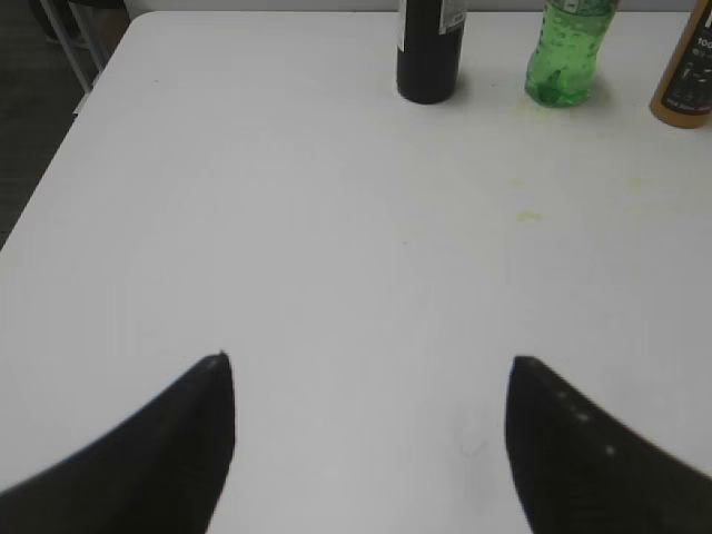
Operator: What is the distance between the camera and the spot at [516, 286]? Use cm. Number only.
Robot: 42.9
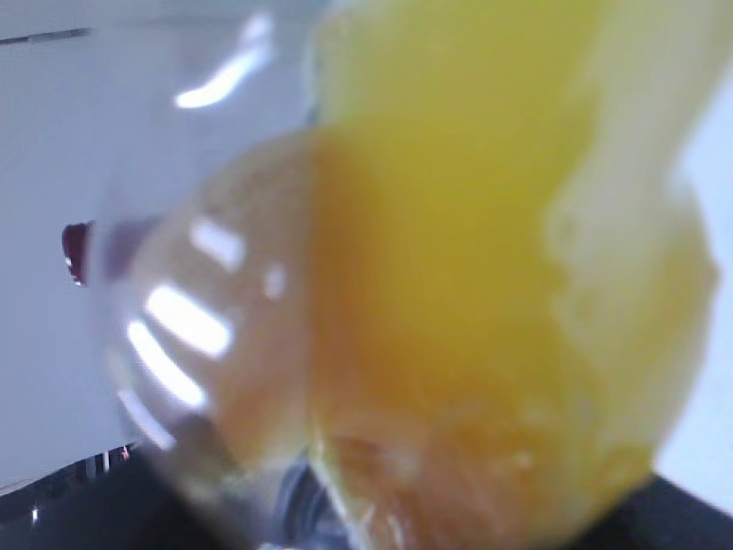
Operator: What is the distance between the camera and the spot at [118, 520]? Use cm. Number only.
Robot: 6.6
